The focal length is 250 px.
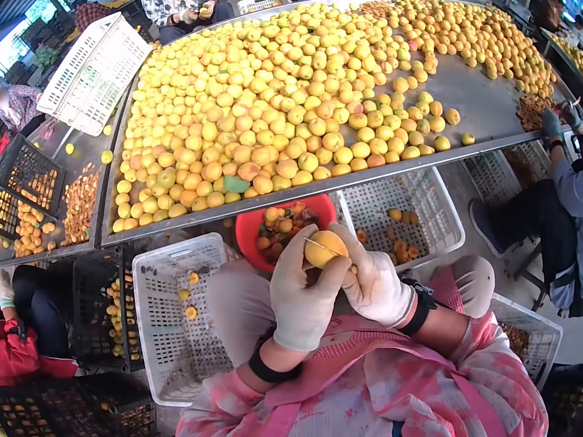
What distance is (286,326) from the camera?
25.5cm

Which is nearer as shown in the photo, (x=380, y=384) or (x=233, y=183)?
(x=380, y=384)

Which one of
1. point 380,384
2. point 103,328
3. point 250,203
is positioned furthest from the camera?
point 103,328

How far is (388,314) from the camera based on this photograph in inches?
11.62

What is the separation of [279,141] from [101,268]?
3.046 feet

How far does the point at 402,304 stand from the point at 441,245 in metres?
0.599

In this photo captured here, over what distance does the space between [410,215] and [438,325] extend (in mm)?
696

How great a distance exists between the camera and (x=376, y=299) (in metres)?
0.285

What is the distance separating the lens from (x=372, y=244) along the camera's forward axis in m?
0.934

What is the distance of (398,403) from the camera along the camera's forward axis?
0.181 metres

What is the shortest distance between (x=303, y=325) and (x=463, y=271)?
443 mm

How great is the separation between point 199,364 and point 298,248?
83.4 centimetres

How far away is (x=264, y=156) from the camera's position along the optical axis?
57.3 centimetres

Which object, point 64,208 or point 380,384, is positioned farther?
point 64,208

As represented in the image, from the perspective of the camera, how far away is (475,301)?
0.417 meters

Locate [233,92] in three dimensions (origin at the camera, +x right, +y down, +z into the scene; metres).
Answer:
(-0.154, -0.354, 0.633)

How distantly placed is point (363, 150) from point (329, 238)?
0.398 metres

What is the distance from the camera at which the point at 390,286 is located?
0.964 feet

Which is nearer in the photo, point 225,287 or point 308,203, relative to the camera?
point 225,287

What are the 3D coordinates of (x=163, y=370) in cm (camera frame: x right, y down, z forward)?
(-40.4, 51.7, 65.1)

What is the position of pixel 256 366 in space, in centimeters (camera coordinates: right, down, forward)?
(-3.6, 17.9, 26.6)

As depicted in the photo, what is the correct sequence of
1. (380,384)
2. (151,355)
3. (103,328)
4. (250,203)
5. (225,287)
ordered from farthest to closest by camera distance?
(103,328) > (151,355) > (250,203) > (225,287) > (380,384)

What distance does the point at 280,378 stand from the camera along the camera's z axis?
0.895 ft
